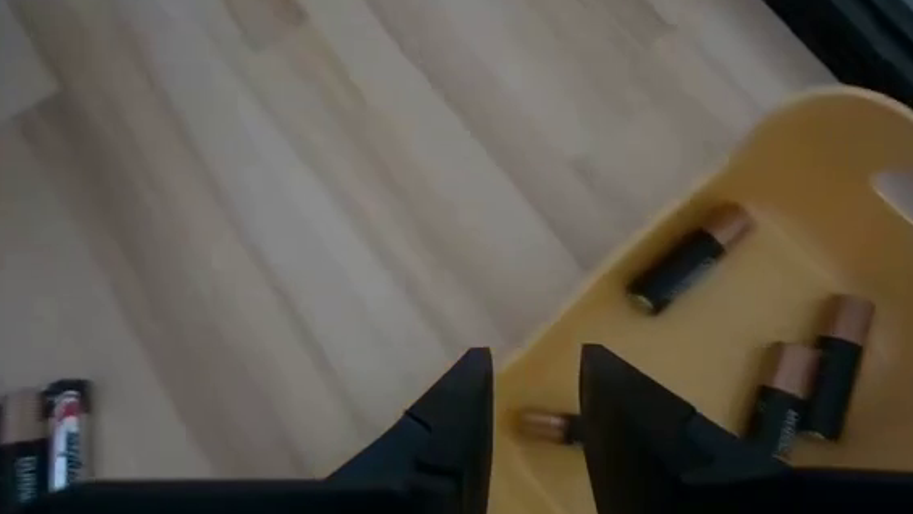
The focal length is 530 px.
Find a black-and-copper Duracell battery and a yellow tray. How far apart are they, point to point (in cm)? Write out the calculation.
Black-and-copper Duracell battery: at (684, 265), depth ≈ 17.6 cm
Yellow tray: at (831, 243), depth ≈ 17.9 cm
Gap in the image plane ≈ 5.3 cm
Depth gap = 17.9 − 17.6 = 0.3 cm
Distance = √(gap in the image plane² + depth gap²) = √(5.3² + 0.3²) = 5.3 cm
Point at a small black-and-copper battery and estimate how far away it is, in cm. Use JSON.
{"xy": [784, 391], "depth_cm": 16.7}
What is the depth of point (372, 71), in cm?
20.7
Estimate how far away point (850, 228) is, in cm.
17.1
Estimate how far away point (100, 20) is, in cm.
21.2
